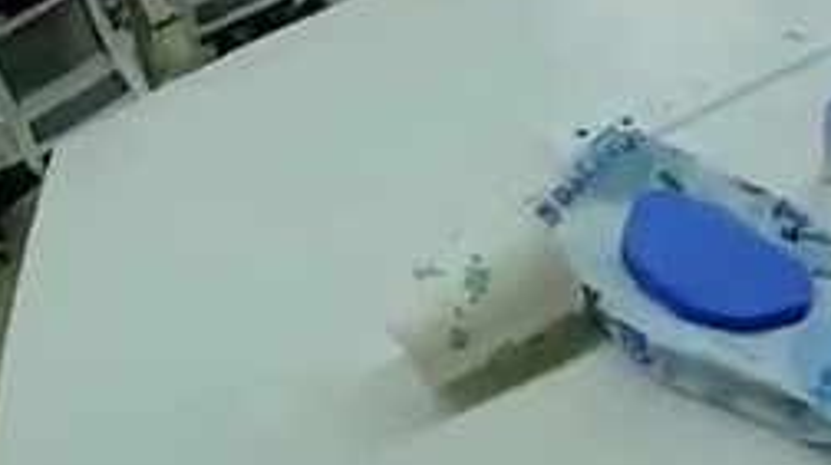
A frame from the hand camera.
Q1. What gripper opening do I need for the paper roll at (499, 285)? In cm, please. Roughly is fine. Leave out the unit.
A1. 6

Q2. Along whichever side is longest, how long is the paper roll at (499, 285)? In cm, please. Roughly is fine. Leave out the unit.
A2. 8

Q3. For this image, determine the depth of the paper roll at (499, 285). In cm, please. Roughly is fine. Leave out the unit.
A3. 31

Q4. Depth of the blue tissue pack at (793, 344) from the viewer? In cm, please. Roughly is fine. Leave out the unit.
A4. 28

